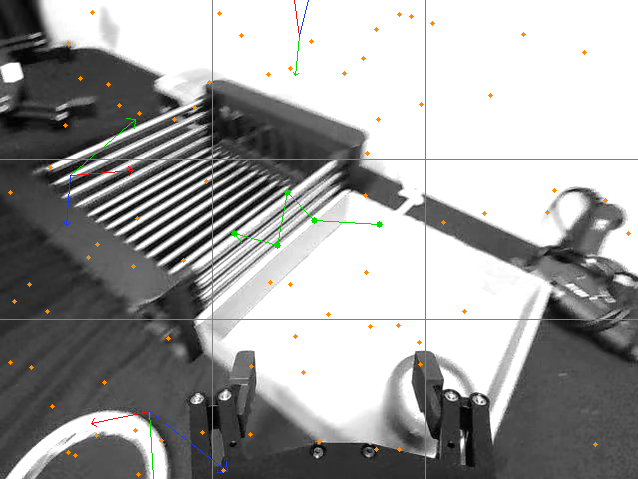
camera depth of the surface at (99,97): 61.6 centimetres
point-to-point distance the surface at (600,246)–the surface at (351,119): 29.4 centimetres
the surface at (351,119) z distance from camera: 47.9 centimetres
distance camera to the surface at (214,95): 44.4 centimetres
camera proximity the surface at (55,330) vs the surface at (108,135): the surface at (55,330)
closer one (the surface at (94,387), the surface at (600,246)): the surface at (94,387)
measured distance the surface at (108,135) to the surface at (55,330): 31.9 centimetres
